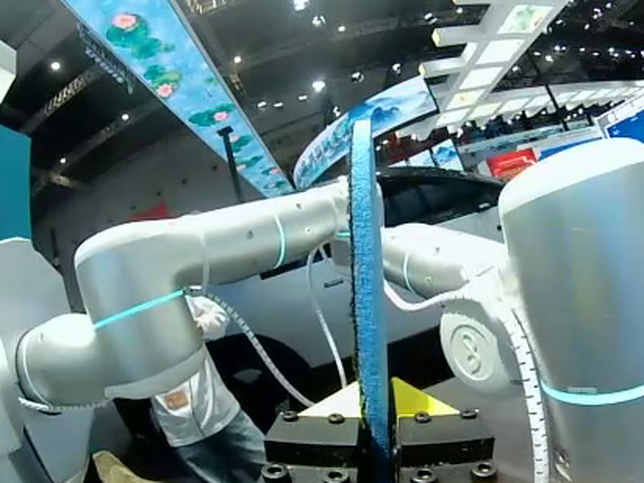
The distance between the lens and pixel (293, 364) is 260 cm.
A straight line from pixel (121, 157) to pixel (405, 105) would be 628 cm long.
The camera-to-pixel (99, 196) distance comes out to 622 cm.
